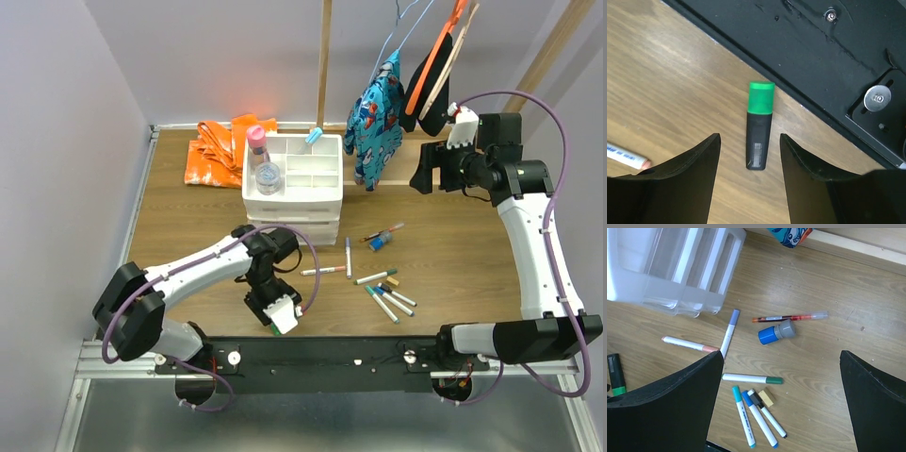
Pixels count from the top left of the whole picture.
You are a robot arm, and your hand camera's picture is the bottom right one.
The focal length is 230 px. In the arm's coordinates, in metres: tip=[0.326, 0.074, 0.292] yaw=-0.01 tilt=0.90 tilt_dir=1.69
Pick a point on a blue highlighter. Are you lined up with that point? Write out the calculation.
Blue highlighter: pixel (776, 332)
Where the gripper would land if lowered straight down: (810, 339)
Gap right in the picture: about -0.057 m
Gap up in the picture: about 0.013 m
Picture right, in the arm's axes = (cos(yaw), sin(yaw)) = (cos(-0.01), sin(-0.01)) = (1.000, -0.010)
Picture up, in the arm's axes = (-sin(yaw), cos(yaw)) = (0.010, 1.000)
Move = gap right * picture right + gap up * picture up = -0.057 * (1.000, -0.010) + 0.013 * (0.010, 1.000) = (-0.057, 0.014) m
Goal = tip + move = (0.326, 0.074) + (-0.057, 0.014) = (0.269, 0.088) m
Distance to move = sqrt((-0.057)^2 + 0.014^2) = 0.059 m
Lined up (within 0.02 m)? 0.059 >= 0.02, so no
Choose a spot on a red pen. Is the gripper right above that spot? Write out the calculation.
Red pen: pixel (788, 318)
Where the gripper would land if lowered straight down: (810, 339)
Gap right in the picture: about -0.039 m
Gap up in the picture: about 0.040 m
Picture right, in the arm's axes = (cos(yaw), sin(yaw)) = (cos(-0.01), sin(-0.01)) = (1.000, -0.010)
Picture up, in the arm's axes = (-sin(yaw), cos(yaw)) = (0.010, 1.000)
Move = gap right * picture right + gap up * picture up = -0.039 * (1.000, -0.010) + 0.040 * (0.010, 1.000) = (-0.039, 0.040) m
Goal = tip + move = (0.326, 0.074) + (-0.039, 0.040) = (0.287, 0.114) m
Distance to move = sqrt((-0.039)^2 + 0.040^2) = 0.056 m
Lined up (within 0.02 m)? 0.056 >= 0.02, so no
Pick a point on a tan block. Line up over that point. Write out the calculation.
Tan block: pixel (766, 398)
Where the gripper would land if lowered straight down: (810, 339)
Gap right in the picture: about -0.080 m
Gap up in the picture: about -0.108 m
Picture right, in the arm's axes = (cos(yaw), sin(yaw)) = (cos(-0.01), sin(-0.01)) = (1.000, -0.010)
Picture up, in the arm's axes = (-sin(yaw), cos(yaw)) = (0.010, 1.000)
Move = gap right * picture right + gap up * picture up = -0.080 * (1.000, -0.010) + (-0.108) * (0.010, 1.000) = (-0.081, -0.107) m
Goal = tip + move = (0.326, 0.074) + (-0.081, -0.107) = (0.245, -0.033) m
Distance to move = sqrt((-0.081)^2 + (-0.107)^2) = 0.134 m
Lined up to begin with (within 0.02 m)? 0.134 >= 0.02, so no
